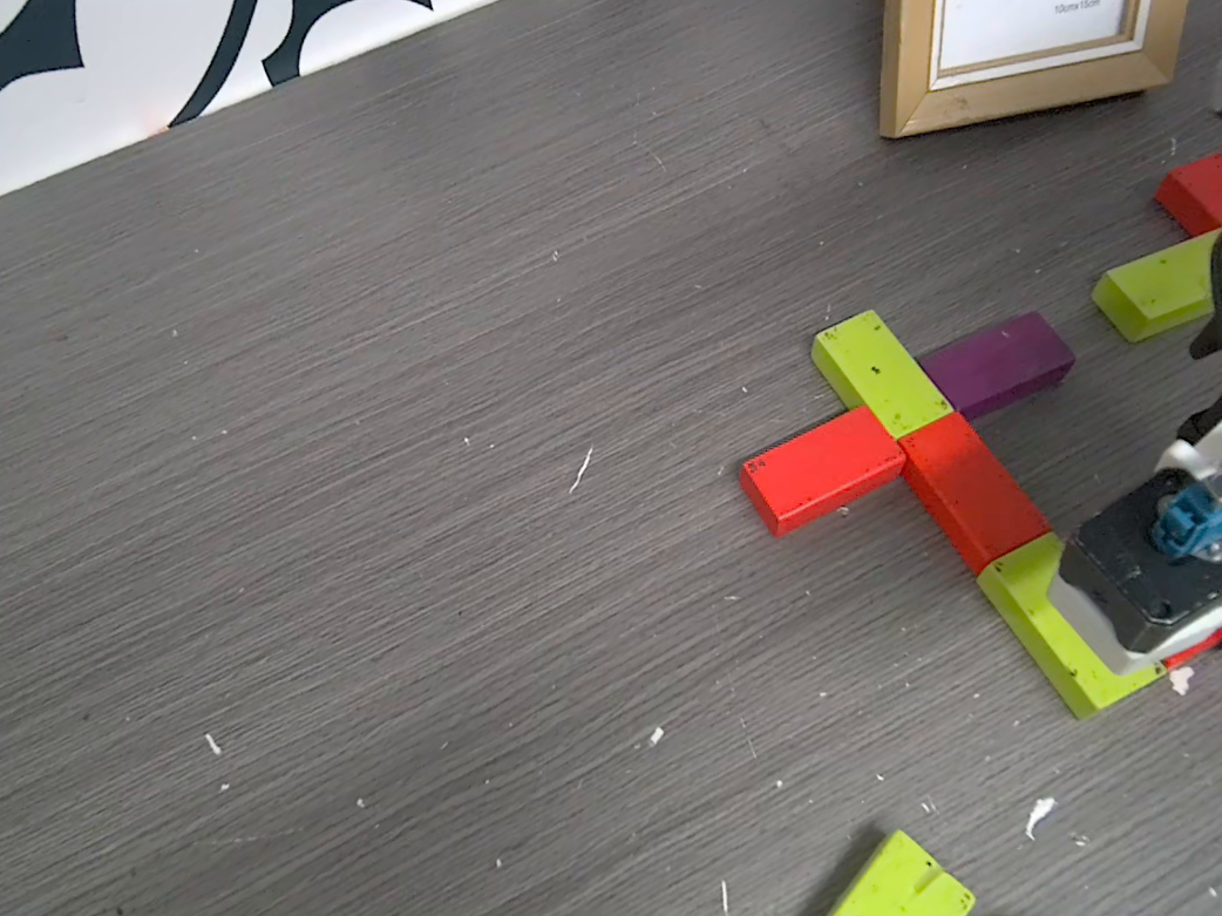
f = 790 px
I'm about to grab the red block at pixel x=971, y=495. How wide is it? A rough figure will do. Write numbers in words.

three centimetres

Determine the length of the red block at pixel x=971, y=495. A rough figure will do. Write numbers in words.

six centimetres

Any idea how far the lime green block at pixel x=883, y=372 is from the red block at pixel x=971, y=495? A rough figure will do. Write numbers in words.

six centimetres

